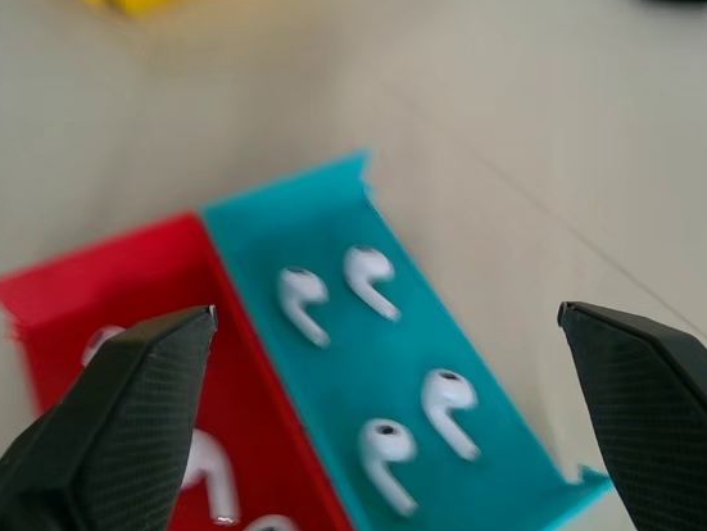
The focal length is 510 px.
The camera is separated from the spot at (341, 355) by 8.6 in.
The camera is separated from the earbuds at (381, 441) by 7.4 in.
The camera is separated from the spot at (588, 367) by 3.6 in.
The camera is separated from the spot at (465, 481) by 7.4 in.
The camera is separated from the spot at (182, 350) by 3.3 in.
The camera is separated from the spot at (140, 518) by 2.6 in.
